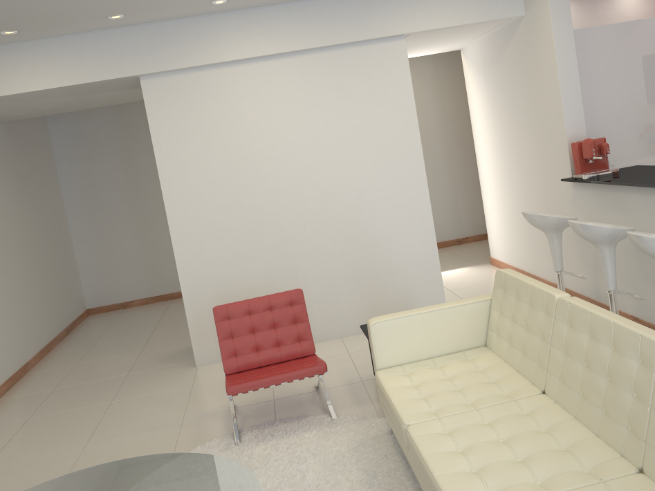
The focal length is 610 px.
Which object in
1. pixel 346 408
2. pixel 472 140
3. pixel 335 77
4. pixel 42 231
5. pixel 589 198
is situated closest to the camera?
pixel 346 408

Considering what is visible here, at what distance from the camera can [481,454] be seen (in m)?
2.69

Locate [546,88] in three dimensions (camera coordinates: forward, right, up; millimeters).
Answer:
(5593, 2028, 1455)

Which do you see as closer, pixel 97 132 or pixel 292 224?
pixel 292 224

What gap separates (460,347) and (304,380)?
165cm

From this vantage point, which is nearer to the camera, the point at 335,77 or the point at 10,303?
the point at 335,77

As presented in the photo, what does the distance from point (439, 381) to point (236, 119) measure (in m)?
3.21

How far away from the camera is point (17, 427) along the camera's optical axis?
5.15m

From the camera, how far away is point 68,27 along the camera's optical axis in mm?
5012

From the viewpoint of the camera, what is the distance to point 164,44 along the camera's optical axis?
5.36m

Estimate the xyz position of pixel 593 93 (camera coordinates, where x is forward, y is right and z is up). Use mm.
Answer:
(5579, 2455, 1399)

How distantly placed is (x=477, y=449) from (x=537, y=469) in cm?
29

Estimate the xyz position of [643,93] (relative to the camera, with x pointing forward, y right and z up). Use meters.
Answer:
(5.64, 2.94, 1.41)

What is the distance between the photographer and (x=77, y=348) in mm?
7317

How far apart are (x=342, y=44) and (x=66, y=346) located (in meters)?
4.91

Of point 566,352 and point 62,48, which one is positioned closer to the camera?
point 566,352

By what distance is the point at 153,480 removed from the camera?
119 inches

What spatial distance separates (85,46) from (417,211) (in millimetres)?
3391

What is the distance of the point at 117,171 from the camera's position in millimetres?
8860

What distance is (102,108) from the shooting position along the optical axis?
28.6 ft

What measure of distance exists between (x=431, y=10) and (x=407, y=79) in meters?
0.66

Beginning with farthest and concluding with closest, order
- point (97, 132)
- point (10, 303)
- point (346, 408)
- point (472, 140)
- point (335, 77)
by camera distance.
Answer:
point (472, 140) > point (97, 132) > point (10, 303) > point (335, 77) > point (346, 408)

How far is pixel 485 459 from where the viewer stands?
265 centimetres
